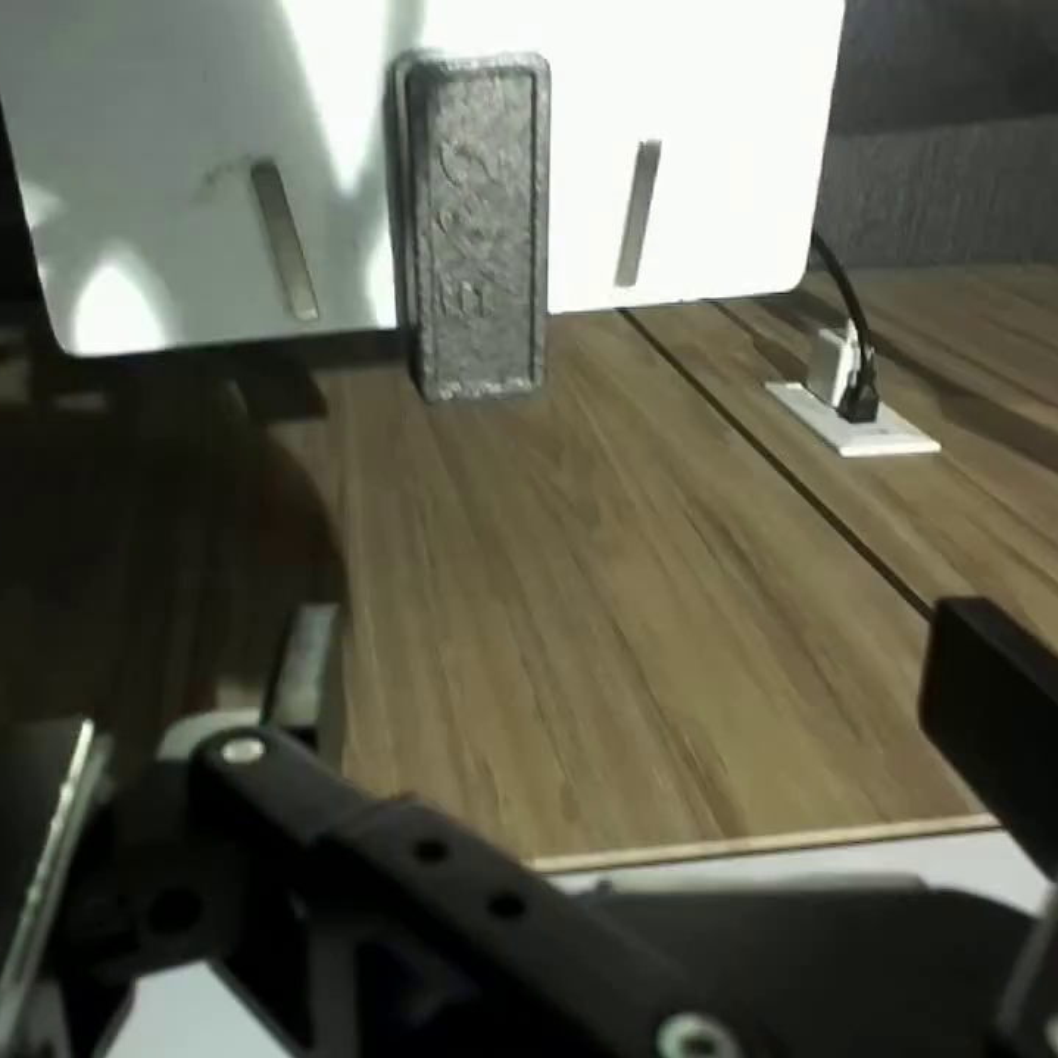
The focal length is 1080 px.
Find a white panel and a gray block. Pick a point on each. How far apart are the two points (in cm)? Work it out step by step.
White panel: pixel (153, 164), depth: about 39.0 cm
Gray block: pixel (476, 228), depth: about 39.2 cm
Offset across the image: about 11.9 cm
Depth offset = 39.2 - 39.0 = 0.2 cm
Distance = sqrt(offset across the image^2 + depth offset^2) = sqrt(11.9^2 + 0.2^2) = 11.9 cm
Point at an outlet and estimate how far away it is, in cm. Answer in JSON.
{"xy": [889, 437], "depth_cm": 83.8}
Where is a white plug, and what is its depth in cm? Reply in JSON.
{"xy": [829, 364], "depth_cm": 87.7}
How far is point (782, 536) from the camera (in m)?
0.72
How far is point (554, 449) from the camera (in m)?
0.84
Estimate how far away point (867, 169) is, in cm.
119.2
